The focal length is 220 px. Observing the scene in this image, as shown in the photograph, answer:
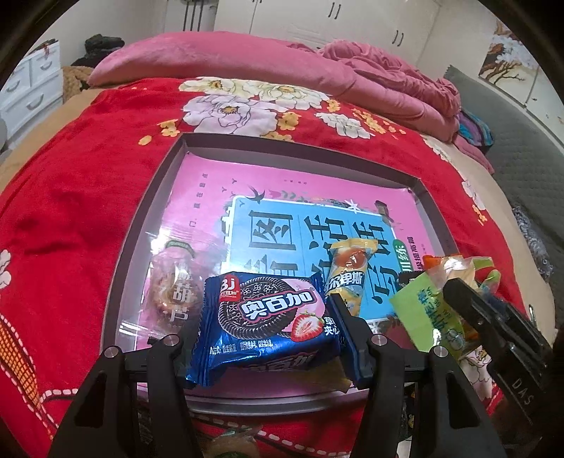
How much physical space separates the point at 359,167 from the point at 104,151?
315mm

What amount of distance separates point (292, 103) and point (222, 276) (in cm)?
36.5

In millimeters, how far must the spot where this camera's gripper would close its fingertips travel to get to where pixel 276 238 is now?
59

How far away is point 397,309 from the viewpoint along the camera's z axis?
0.441 feet

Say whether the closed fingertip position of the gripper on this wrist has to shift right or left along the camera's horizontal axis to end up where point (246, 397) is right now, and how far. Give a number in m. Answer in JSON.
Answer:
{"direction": "left", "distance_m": 0.018}

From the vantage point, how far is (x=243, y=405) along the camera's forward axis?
8.9 cm

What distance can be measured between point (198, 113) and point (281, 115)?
0.12 m

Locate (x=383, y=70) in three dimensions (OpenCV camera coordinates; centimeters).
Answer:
(34.6, -56.3, 48.5)

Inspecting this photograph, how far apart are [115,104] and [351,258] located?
1.477 ft

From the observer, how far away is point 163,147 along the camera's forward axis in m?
0.21

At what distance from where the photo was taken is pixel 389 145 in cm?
30.7

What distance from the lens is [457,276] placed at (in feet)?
0.50

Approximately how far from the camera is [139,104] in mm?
265

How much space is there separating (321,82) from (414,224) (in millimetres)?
450

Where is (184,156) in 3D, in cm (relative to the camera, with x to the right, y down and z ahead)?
(-9.6, -8.7, 19.5)

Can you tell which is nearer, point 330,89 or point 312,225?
point 312,225

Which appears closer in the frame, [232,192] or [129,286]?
[129,286]

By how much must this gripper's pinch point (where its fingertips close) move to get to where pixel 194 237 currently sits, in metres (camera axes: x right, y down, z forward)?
(-0.065, -0.038, 0.030)

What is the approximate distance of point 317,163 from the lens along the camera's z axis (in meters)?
0.23

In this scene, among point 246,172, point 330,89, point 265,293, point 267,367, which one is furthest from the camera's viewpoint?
point 330,89

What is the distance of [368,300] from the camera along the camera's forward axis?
0.16 metres

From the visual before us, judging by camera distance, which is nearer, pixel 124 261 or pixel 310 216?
pixel 124 261

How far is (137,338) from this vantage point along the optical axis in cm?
10.8

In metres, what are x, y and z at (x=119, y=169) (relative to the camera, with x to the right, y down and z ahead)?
(-0.169, -0.077, 0.178)

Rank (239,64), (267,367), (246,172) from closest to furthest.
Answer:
1. (267,367)
2. (246,172)
3. (239,64)

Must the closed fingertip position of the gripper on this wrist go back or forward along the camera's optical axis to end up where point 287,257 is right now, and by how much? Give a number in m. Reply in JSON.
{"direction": "forward", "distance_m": 0.038}

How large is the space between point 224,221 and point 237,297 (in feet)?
0.30
